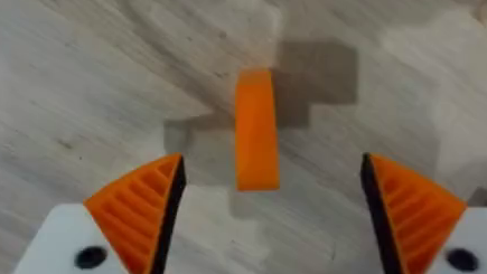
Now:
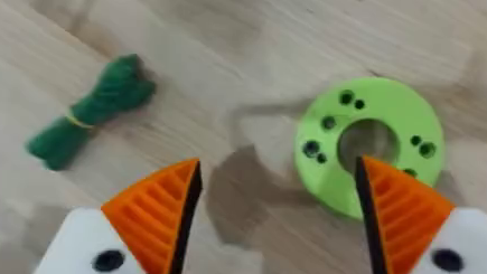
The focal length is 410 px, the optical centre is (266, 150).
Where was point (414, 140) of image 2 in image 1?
out of view
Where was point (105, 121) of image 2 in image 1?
out of view
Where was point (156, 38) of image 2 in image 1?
out of view
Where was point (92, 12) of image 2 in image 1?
out of view
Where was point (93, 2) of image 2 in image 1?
out of view
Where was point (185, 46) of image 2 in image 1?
out of view
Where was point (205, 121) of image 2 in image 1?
out of view
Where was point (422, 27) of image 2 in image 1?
out of view
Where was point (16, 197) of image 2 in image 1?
out of view
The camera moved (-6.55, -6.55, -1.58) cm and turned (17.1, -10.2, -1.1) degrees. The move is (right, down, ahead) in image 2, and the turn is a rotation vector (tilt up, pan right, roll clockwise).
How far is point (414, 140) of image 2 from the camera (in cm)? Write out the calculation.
In image 1: out of view, so can't triangulate
Depth: about 25.2 cm
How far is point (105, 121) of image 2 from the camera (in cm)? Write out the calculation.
In image 1: out of view, so can't triangulate
Depth: about 29.6 cm
